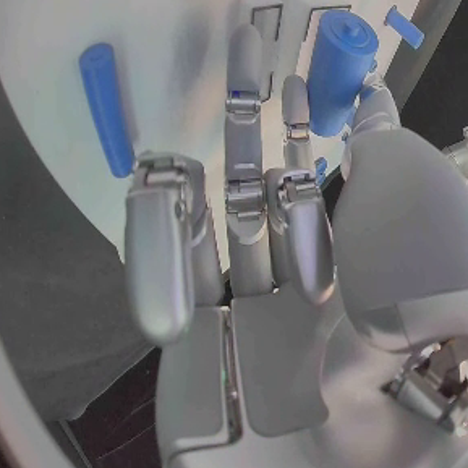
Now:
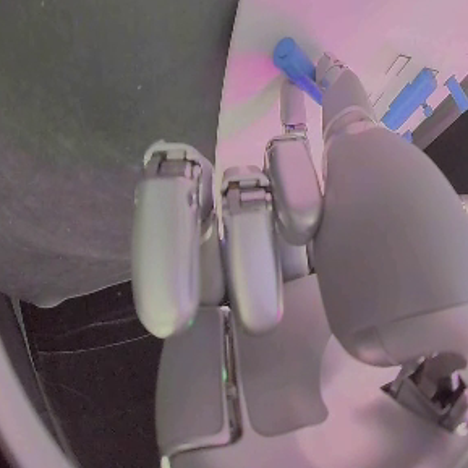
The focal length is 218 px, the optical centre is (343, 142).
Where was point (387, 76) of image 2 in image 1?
[261, 54]
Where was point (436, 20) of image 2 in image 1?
out of view
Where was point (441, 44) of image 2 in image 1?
out of view
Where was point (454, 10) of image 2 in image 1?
out of view
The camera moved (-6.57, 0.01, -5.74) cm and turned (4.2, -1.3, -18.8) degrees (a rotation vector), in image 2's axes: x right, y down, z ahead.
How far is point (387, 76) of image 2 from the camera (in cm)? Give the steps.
Same point in image 1: (261, 54)
Lens distortion: too large to triangulate
Depth: about 17.3 cm
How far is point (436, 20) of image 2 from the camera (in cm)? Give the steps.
Same point in image 1: out of view, so can't triangulate
Depth: about 16.6 cm
